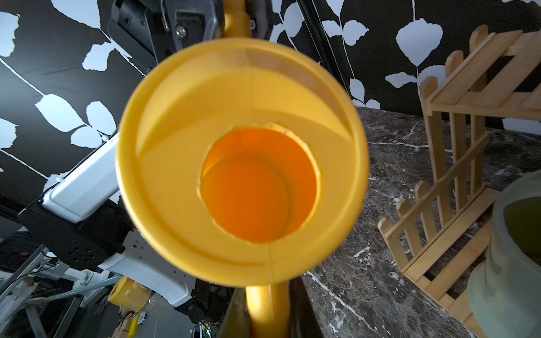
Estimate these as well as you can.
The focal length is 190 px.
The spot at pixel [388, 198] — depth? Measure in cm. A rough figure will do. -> 46 centimeters
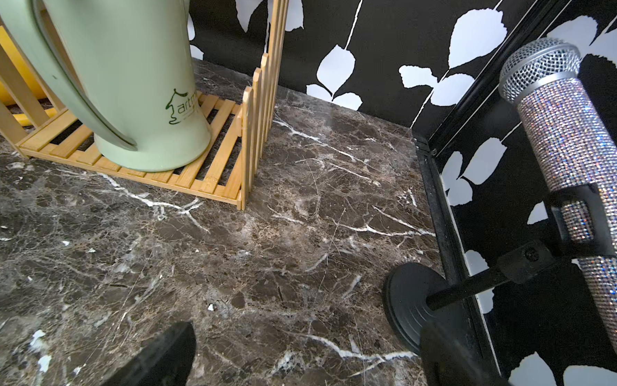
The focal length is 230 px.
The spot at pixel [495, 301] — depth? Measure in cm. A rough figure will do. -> 38 centimeters
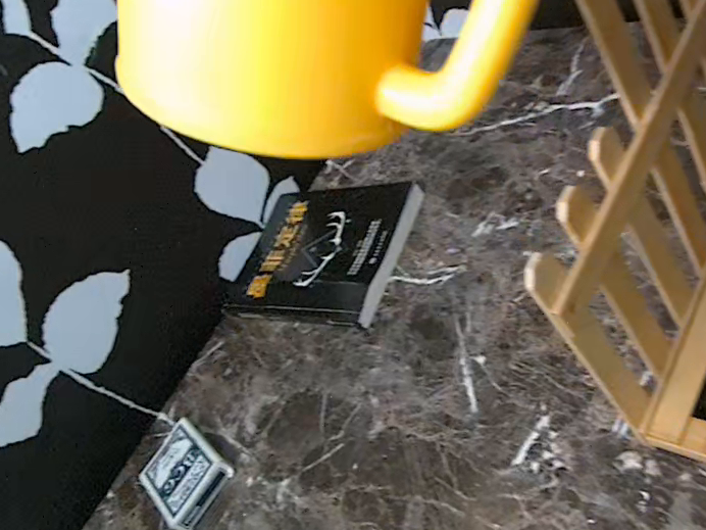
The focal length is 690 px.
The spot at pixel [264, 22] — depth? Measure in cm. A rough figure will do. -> 17 centimeters
